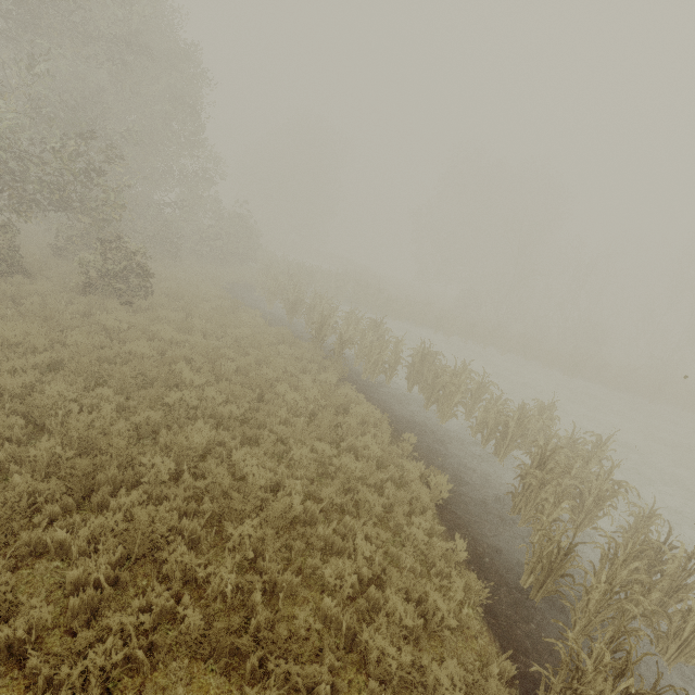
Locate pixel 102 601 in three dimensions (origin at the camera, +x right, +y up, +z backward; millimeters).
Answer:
(-2804, -2903, -3979)

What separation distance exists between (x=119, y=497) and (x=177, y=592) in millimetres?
1760

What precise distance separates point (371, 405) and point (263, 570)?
18.9ft

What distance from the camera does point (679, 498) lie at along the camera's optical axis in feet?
37.8

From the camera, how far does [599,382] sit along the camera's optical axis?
82.5ft

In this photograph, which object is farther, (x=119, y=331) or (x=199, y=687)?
(x=119, y=331)

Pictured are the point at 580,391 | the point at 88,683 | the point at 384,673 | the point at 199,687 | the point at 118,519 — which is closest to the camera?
the point at 88,683

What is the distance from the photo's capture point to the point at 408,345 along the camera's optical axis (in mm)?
19859

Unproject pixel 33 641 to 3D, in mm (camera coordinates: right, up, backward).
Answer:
(-3186, -2977, -3521)

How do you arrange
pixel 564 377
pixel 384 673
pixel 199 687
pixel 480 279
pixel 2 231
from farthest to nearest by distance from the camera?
pixel 480 279 → pixel 564 377 → pixel 2 231 → pixel 384 673 → pixel 199 687

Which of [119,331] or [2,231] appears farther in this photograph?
[2,231]

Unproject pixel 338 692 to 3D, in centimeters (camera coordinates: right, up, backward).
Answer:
(-10, -383, -386)

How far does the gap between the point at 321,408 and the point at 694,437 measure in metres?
22.3

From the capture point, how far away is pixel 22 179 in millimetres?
10859

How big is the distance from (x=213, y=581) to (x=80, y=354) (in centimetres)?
678

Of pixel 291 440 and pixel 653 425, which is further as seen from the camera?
pixel 653 425

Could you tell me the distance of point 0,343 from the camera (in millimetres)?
7762

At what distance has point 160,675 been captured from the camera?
11.9 ft

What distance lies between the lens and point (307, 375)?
35.6 feet

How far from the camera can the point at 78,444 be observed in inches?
231

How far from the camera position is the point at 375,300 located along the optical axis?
24.5 m
